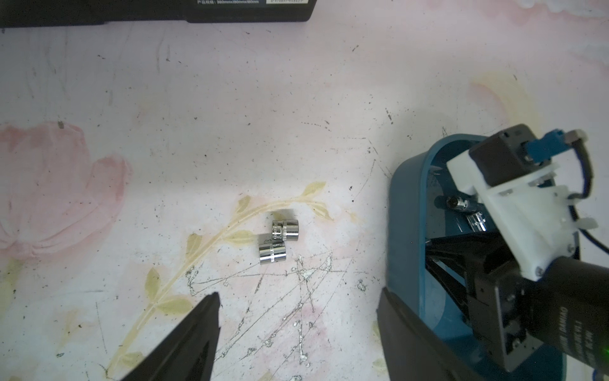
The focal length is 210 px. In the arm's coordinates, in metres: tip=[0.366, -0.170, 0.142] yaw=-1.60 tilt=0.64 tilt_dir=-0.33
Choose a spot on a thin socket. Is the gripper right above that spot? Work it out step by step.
Thin socket: at (286, 226)
Spot straight below the gripper: (275, 259)
Error right in the image ≈ 0.010 m
Error up in the image ≈ 0.028 m
Image right, in the arm's axes = (cos(yaw), sin(yaw)) = (cos(-1.60), sin(-1.60)) = (-0.029, -1.000)
Image up, in the arm's axes = (-sin(yaw), cos(yaw)) = (1.000, -0.029)
Move = error right · image right + error up · image up = 0.010 · (-0.029, -1.000) + 0.028 · (1.000, -0.029) = (0.028, -0.011) m
Goal = tip + move = (0.366, -0.170) + (0.028, -0.011) = (0.394, -0.181) m
Length of the move = √(0.028² + (-0.011)²) = 0.030 m
Lined up (within 0.02 m)? 0.030 ≥ 0.02, so no
